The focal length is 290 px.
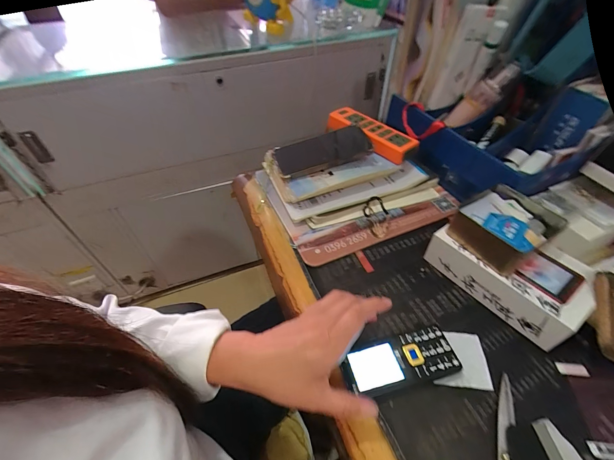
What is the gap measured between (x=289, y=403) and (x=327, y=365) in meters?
0.049

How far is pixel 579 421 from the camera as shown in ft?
0.954

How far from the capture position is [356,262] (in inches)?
16.81

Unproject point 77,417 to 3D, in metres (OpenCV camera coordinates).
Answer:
(-0.146, 0.120, 0.185)

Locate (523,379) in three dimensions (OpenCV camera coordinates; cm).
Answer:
(23.6, 16.4, 31.9)

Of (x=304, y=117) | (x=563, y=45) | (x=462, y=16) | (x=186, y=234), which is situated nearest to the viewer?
(x=563, y=45)

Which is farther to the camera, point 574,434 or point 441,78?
point 441,78

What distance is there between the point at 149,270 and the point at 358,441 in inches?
42.44

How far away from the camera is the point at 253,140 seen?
1.090 m

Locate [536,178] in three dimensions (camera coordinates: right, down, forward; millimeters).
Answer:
(336, -75, 427)

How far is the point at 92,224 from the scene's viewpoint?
2.951 feet

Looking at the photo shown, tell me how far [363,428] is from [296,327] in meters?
0.121

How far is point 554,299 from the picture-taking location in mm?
321

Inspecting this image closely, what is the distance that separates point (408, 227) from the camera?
1.536 feet

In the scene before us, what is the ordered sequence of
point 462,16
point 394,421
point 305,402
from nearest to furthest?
point 305,402
point 394,421
point 462,16

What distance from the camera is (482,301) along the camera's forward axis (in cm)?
37.5

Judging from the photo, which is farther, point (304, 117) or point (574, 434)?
point (304, 117)

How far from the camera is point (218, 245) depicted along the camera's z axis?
3.834 ft

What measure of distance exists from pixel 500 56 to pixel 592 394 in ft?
1.568

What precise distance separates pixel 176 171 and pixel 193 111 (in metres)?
0.188

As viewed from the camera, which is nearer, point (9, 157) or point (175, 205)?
point (9, 157)

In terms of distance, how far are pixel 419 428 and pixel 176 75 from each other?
803 millimetres

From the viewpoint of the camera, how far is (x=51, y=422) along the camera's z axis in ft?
0.574
